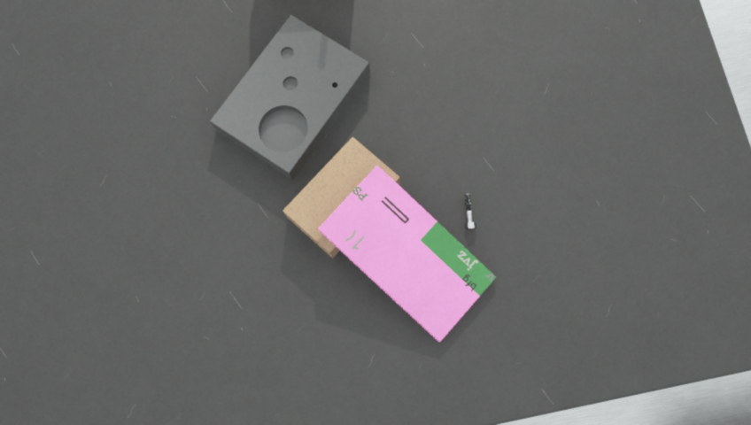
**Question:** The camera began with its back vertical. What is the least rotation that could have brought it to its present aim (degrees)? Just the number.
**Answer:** 77

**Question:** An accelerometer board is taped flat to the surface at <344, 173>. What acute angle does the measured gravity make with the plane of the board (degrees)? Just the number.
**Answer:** 90

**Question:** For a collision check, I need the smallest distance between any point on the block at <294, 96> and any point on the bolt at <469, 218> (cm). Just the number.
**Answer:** 12

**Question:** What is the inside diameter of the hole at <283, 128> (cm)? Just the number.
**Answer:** 4

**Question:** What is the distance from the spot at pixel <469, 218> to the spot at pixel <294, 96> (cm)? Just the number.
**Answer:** 17

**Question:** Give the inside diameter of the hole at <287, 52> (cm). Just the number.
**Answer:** 1

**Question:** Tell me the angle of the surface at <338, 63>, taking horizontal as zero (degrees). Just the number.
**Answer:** 0

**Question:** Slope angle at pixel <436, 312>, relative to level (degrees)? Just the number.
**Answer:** 14

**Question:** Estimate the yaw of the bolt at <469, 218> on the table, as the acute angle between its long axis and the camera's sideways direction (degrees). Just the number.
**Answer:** 86

